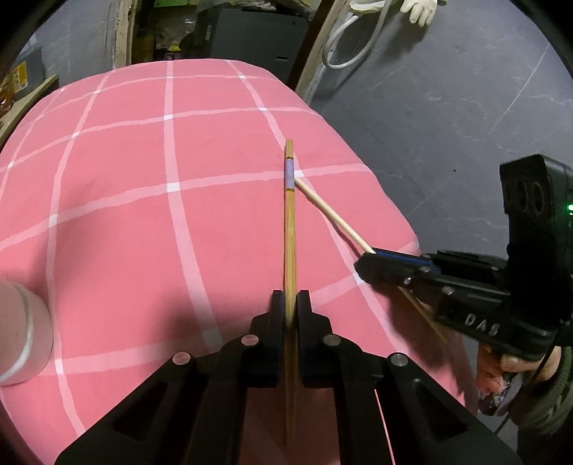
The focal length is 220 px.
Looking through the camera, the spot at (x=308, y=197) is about 0.174 m away.
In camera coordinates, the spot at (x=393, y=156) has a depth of 0.649 m.
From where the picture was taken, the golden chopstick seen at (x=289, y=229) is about 0.148 m away.
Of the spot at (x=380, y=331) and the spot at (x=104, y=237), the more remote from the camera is the spot at (x=380, y=331).
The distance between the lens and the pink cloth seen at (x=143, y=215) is 0.121 m.
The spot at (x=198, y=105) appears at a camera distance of 0.191 m.
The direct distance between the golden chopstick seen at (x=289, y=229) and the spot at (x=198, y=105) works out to 0.177 m.
